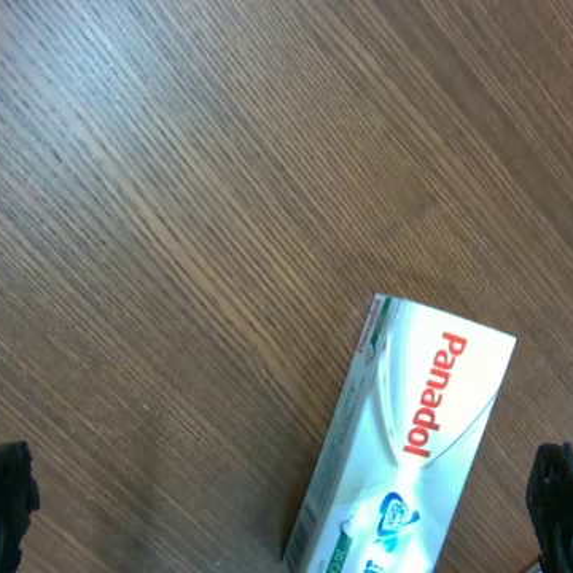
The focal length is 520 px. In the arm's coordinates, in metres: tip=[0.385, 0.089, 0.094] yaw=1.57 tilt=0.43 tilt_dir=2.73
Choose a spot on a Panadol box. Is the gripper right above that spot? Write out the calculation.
Panadol box: pixel (411, 430)
Spot straight below the gripper: (232, 358)
Error right in the picture ≈ 0.064 m
Error up in the picture ≈ -0.024 m
Picture right, in the arm's axes = (cos(yaw), sin(yaw)) = (cos(1.57), sin(1.57)) = (0.001, 1.000)
Picture up, in the arm's axes = (-sin(yaw), cos(yaw)) = (-1.000, 0.001)
Move = error right × picture right + error up × picture up = 0.064 × (0.001, 1.000) + (-0.024) × (-1.000, 0.001) = (0.024, 0.064) m
Target = tip + move = (0.385, 0.089) + (0.024, 0.064) = (0.409, 0.153) m
Length of the move = √(0.024² + 0.064²) = 0.068 m
Lined up (within 0.02 m)? 0.068 ≥ 0.02, so no
